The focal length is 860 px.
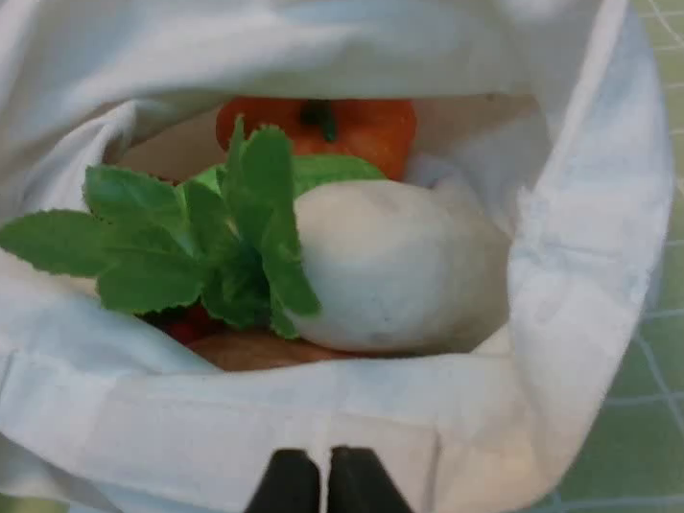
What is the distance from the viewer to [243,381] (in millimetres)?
197

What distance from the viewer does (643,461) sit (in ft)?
0.897

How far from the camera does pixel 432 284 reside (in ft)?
0.754

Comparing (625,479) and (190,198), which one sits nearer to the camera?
(190,198)

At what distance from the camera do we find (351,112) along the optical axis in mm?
312

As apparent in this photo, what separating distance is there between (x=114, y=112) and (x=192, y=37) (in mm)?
34

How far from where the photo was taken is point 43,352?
21.5 centimetres

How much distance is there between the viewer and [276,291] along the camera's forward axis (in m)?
0.189

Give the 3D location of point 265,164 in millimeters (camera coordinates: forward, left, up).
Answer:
(182, 16, 19)

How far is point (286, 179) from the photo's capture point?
0.185 meters

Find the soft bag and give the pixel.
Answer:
[281, 420]

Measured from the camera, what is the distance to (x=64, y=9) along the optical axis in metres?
0.253

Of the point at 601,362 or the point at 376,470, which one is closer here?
the point at 376,470

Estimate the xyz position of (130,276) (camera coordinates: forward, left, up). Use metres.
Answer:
(0.189, 0.047, -0.004)

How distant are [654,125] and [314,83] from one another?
0.120m

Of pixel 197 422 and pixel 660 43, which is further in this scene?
pixel 660 43

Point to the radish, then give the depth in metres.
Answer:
(401, 261), 0.224 metres

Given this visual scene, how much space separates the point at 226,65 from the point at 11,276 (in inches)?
3.71

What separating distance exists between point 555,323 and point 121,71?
15.8 cm
